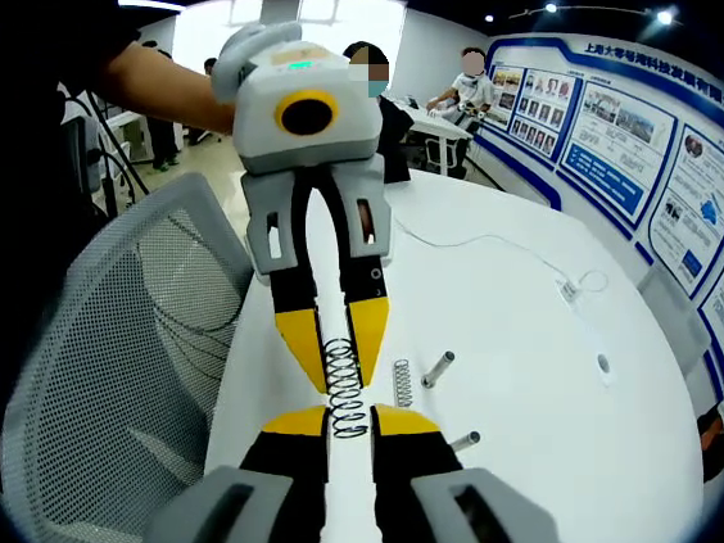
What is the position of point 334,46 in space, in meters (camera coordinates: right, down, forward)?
(-0.398, -3.604, 3.209)

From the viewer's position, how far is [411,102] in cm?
287.8

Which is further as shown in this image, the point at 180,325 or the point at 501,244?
the point at 501,244

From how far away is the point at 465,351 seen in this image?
316 mm

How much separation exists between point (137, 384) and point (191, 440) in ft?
0.291

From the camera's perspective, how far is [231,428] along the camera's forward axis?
20.0 centimetres

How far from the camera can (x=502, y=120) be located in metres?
3.098

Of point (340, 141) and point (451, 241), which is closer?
point (340, 141)

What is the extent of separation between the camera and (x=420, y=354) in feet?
0.993

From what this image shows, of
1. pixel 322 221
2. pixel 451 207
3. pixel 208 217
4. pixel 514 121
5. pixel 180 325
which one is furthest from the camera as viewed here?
pixel 514 121

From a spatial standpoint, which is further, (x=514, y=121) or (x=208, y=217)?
(x=514, y=121)

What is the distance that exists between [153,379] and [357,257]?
0.243 m

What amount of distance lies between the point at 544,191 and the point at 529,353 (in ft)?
9.639

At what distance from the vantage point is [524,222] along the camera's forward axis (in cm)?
68.4

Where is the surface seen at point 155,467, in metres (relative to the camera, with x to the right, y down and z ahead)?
(-0.196, 0.188, 0.149)

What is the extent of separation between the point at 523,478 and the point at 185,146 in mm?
4443

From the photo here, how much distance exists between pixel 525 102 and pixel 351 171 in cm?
384.9

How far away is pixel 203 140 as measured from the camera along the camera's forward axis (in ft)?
10.736

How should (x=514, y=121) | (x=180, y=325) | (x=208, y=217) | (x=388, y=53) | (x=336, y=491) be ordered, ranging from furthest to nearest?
(x=388, y=53) → (x=514, y=121) → (x=208, y=217) → (x=180, y=325) → (x=336, y=491)

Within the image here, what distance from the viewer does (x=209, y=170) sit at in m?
2.423

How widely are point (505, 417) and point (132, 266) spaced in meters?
0.434

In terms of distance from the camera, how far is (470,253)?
48.9 centimetres

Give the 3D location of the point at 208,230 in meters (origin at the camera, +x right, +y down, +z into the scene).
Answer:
(-0.190, -0.052, 0.296)
